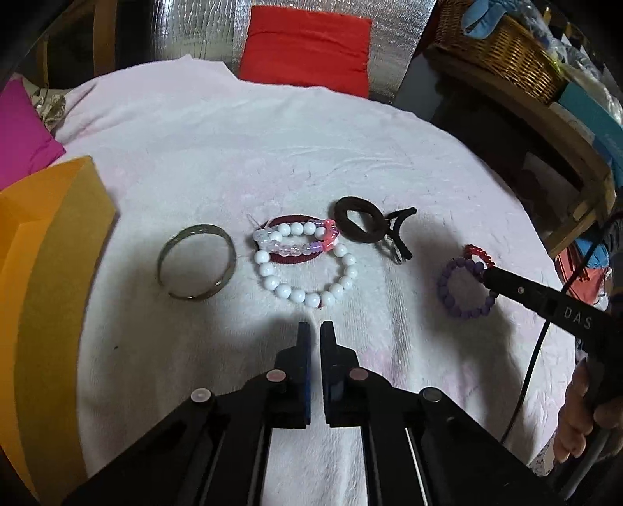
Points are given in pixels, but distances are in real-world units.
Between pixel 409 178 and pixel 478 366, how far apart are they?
0.757 feet

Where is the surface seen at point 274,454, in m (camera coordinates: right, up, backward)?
(-0.020, -0.102, -0.102)

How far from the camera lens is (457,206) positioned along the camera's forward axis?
0.896ft

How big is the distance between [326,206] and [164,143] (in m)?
0.224

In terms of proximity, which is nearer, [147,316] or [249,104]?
[147,316]

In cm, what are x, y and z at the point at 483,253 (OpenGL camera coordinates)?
(20.4, 1.8, -23.0)

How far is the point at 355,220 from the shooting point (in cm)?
20.5

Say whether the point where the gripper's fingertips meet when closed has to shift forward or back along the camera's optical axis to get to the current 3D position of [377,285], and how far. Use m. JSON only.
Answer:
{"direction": "forward", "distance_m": 0.042}

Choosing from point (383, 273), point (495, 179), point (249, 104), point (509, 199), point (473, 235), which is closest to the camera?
point (383, 273)

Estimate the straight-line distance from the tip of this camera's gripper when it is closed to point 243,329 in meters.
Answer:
0.042

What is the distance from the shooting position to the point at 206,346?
0.128 m

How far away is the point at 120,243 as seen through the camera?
151mm

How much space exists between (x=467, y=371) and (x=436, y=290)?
2.90 inches

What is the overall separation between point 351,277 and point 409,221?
0.102 metres

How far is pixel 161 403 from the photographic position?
0.102 meters

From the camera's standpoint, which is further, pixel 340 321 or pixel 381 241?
pixel 381 241

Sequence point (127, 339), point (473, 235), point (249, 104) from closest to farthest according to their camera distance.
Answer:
1. point (127, 339)
2. point (473, 235)
3. point (249, 104)

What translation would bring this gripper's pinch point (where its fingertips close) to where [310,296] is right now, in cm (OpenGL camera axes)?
(0.0, 1.6, -2.5)

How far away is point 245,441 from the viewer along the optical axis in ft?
0.157

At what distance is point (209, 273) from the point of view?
0.155m

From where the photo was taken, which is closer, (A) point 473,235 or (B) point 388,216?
(B) point 388,216

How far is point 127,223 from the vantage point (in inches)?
6.39

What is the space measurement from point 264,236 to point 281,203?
0.045m

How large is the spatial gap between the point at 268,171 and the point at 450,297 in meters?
0.206

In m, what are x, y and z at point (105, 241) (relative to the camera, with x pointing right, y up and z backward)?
(-0.176, 0.023, -0.148)

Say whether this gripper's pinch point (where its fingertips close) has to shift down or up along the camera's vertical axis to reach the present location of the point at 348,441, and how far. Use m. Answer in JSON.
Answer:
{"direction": "down", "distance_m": 0.067}

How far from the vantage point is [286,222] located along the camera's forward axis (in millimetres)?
184
